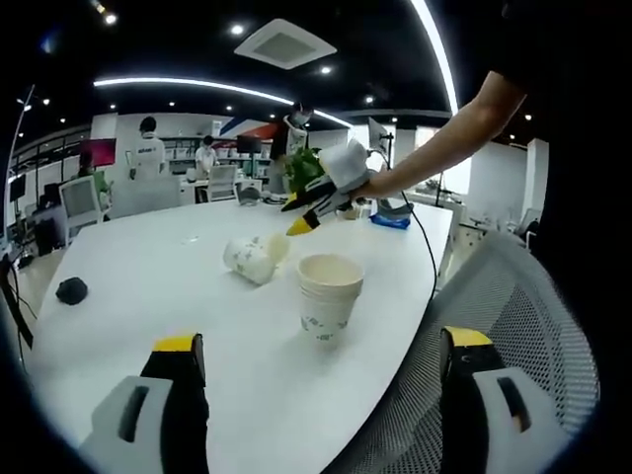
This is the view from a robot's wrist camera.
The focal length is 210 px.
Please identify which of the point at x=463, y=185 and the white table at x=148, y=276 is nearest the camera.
The white table at x=148, y=276 is nearer.

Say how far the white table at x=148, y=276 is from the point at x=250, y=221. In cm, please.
roughly 47.9 cm

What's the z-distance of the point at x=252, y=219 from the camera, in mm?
That's 792 mm.

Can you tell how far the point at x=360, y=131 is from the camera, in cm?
559.1 cm from the camera.

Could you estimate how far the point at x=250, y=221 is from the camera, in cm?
76.5 cm from the camera.

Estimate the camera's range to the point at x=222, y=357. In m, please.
That's 0.195 m.

